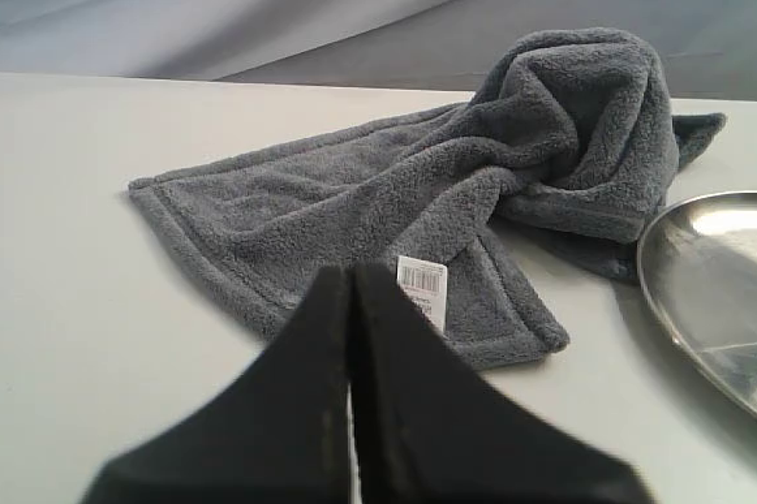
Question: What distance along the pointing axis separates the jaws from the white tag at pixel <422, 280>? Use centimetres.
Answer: Approximately 25.1 cm.

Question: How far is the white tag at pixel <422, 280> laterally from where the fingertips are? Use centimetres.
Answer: 4.7 cm to the right.

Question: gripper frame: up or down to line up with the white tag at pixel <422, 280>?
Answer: Down.

